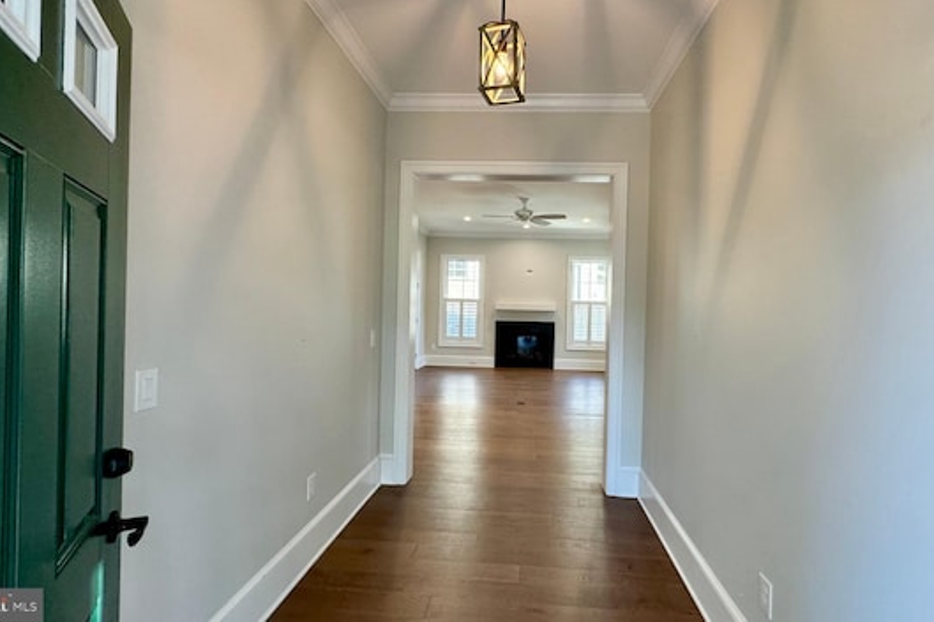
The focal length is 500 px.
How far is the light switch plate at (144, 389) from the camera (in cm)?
144.7
